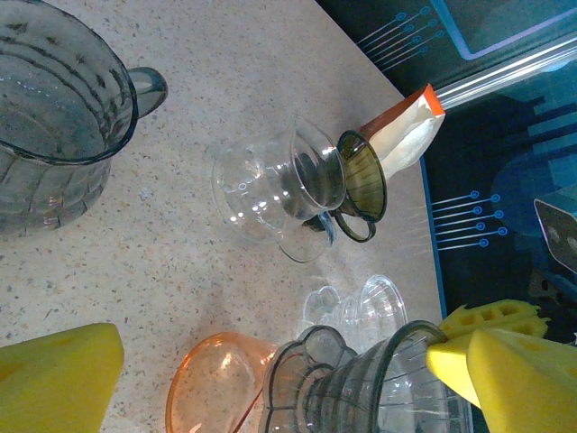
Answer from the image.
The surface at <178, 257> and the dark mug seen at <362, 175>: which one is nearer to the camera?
It looks like the surface at <178, 257> is nearer.

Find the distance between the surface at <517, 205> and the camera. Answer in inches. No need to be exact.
I'd say 28 in.

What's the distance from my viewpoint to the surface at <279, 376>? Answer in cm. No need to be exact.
21 cm from the camera.

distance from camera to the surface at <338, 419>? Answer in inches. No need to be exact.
I'd estimate 6 in.

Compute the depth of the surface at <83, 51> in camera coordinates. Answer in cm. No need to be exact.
I'd estimate 18 cm.

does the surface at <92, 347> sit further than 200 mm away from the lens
No.

